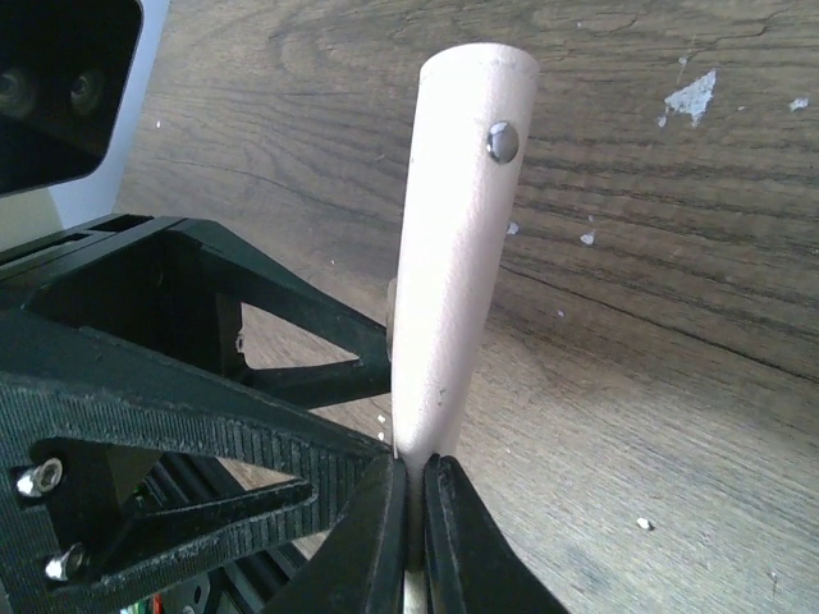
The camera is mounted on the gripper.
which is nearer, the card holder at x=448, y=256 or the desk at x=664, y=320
the card holder
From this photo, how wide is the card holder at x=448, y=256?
approx. 1.8 cm
